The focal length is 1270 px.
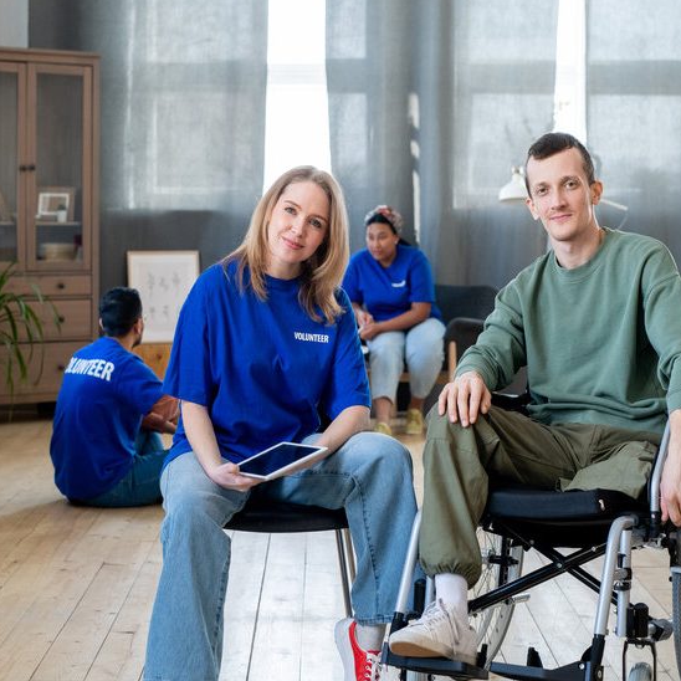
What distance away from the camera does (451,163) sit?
6592mm

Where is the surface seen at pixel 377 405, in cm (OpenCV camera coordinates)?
(17, 30, 581)

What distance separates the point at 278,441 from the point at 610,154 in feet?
15.3

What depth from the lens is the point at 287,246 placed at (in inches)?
95.2

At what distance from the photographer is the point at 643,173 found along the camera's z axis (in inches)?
263

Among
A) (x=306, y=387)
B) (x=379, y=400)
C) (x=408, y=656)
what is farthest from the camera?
(x=379, y=400)

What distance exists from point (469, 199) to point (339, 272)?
4.23m

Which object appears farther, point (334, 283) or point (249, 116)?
point (249, 116)

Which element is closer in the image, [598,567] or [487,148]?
[598,567]

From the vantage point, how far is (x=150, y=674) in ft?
6.67

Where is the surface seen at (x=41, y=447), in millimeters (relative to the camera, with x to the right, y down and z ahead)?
(-1251, 450, 5303)

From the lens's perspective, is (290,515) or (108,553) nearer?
(290,515)

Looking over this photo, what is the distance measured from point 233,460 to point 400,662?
0.54 meters

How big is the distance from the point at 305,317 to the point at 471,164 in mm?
4309

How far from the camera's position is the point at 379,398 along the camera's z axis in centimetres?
580

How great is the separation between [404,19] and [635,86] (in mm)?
1259

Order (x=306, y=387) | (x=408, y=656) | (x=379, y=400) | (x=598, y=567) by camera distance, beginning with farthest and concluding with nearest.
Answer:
(x=379, y=400) → (x=598, y=567) → (x=306, y=387) → (x=408, y=656)

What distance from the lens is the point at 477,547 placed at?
2106mm

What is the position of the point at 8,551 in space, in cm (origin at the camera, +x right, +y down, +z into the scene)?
(-92, 59, 352)

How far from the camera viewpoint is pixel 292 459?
229 cm

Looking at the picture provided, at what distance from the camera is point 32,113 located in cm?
597

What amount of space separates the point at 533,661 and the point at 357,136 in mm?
4740

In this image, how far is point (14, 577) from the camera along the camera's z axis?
3241mm
